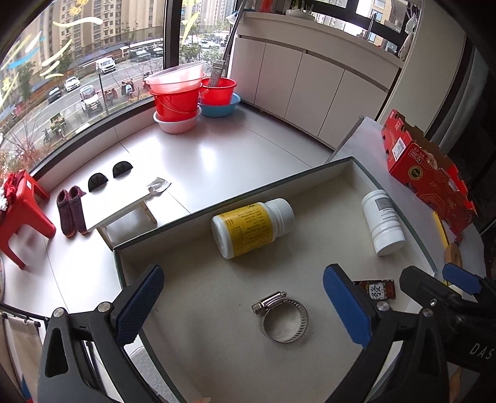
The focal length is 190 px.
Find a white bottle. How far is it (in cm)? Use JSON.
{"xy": [241, 230], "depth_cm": 13.6}
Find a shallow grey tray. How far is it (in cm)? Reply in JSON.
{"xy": [204, 340], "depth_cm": 11.5}
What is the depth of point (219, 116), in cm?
128.5
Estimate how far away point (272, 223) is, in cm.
14.7
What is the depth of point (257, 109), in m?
1.449
